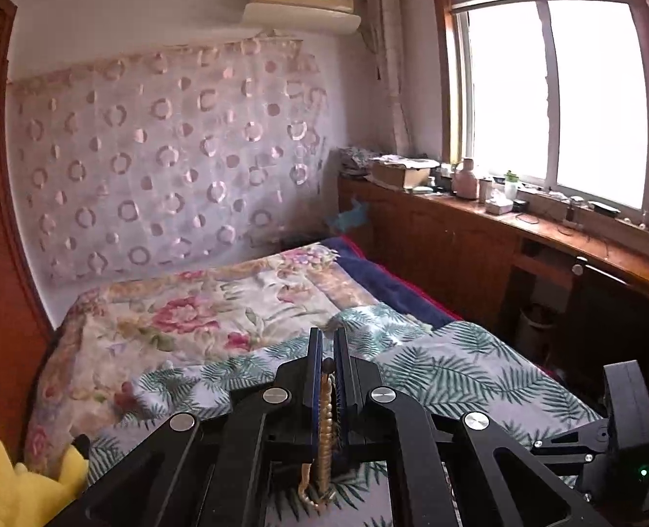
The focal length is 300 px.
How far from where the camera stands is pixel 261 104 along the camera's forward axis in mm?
1836

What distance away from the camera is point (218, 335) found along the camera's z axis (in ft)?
3.113

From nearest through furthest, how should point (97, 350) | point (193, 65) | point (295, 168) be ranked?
point (97, 350) < point (193, 65) < point (295, 168)

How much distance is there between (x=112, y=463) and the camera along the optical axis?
253mm

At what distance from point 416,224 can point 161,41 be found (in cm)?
206.5

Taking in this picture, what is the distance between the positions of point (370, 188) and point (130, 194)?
1.639 m

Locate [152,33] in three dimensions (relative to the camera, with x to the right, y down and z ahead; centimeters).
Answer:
(-113.9, -150.6, 127.4)

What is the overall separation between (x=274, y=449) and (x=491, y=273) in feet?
4.986

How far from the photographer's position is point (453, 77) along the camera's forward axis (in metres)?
1.621

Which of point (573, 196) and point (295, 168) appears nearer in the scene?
point (573, 196)

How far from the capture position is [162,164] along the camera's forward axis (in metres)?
1.671

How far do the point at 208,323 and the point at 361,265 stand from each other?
0.734 m

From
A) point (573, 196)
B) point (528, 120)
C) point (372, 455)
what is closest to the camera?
point (372, 455)

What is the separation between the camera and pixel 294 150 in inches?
81.59

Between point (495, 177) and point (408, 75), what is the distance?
104.0 centimetres

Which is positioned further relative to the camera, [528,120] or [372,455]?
[528,120]

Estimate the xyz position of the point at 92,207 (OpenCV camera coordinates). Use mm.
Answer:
(-1528, -368, 1507)

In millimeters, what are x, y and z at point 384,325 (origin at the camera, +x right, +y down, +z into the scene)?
(200, 205, 966)

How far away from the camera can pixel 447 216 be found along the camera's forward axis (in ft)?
4.942

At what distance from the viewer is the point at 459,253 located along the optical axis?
1492mm

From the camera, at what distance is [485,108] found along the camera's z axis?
162.4cm

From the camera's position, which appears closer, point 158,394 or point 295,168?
point 158,394

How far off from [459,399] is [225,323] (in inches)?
33.38
